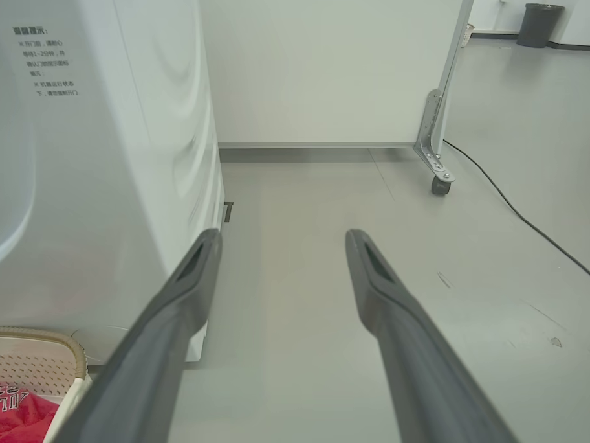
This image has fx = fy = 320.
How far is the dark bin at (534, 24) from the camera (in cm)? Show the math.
Real size ≈ 26.9 cm
Endpoints: (522, 21), (554, 29)
Size in the image = √((554 − 522)² + (29 − 21)²) = 33 px
Depth = focal length × real size / size in the image = 320 × 26.9 / 33 = 260.8 cm
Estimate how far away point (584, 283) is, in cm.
59.5
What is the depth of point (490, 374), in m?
0.471
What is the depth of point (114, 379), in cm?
6.0
